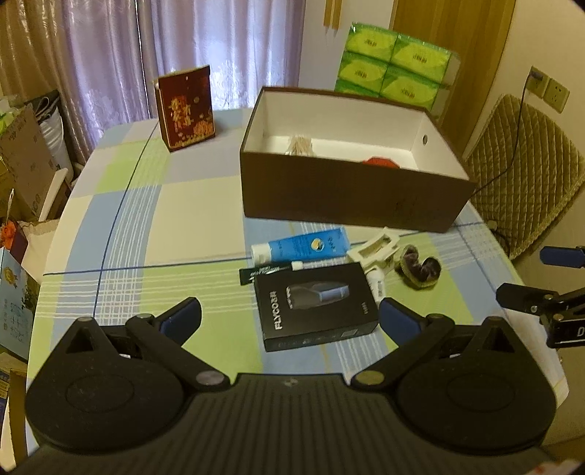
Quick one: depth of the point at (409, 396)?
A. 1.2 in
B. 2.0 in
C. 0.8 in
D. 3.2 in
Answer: B
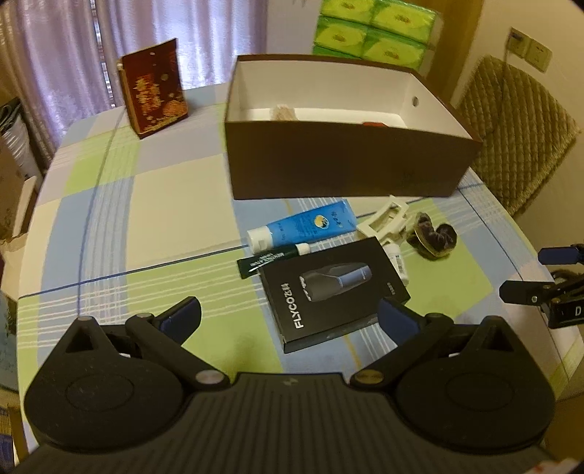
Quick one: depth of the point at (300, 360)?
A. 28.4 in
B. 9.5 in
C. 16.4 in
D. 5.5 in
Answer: B
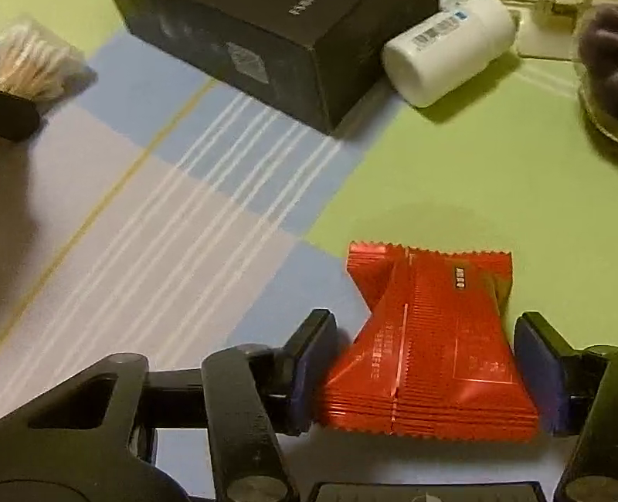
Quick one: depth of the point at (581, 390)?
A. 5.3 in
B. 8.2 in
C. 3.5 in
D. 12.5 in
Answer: C
